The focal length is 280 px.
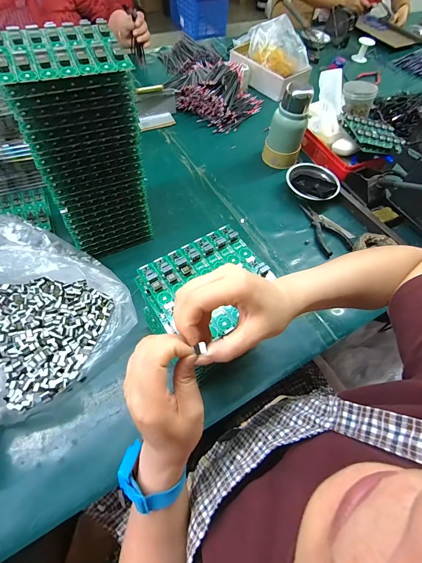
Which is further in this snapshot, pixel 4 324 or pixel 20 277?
pixel 4 324

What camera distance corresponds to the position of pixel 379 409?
23.4cm

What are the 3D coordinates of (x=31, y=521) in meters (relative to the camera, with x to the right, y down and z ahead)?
(-0.226, 0.302, 0.359)

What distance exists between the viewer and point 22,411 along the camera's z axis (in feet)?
1.355

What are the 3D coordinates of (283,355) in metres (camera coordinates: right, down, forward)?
(0.125, 0.126, 0.477)

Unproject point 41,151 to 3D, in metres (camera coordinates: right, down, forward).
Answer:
(-0.231, -0.177, 0.377)

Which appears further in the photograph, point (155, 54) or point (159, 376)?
point (155, 54)

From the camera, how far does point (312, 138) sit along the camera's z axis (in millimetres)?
716

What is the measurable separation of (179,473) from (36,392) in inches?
11.60

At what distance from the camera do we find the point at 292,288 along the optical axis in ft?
0.880

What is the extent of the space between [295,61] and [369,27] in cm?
79.6

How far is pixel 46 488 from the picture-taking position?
0.377 metres

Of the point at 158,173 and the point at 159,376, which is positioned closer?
the point at 159,376

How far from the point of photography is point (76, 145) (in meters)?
0.393

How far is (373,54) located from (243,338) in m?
1.514

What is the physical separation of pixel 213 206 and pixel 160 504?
0.549m

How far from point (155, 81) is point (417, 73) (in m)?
1.026

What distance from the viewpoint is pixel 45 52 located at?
31.9 cm

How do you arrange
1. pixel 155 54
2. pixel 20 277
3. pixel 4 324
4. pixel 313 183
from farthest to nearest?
pixel 155 54, pixel 313 183, pixel 4 324, pixel 20 277

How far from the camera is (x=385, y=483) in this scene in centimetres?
7.5

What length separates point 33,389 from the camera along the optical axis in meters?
0.425

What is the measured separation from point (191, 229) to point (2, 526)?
0.543m

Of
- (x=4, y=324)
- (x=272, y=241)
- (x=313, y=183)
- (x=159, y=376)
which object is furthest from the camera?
(x=313, y=183)
